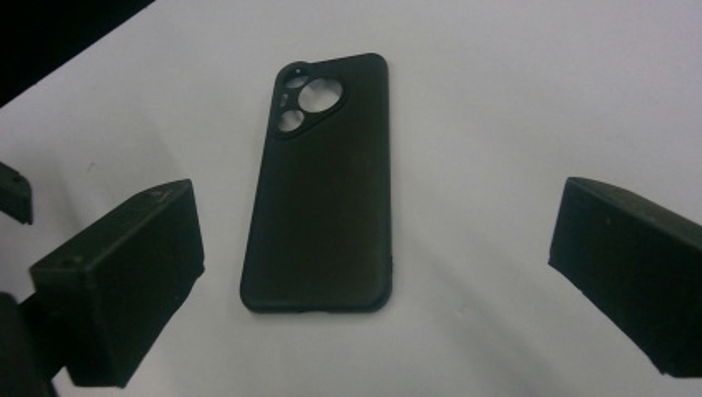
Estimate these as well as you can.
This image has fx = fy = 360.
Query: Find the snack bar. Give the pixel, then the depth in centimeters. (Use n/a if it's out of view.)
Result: n/a
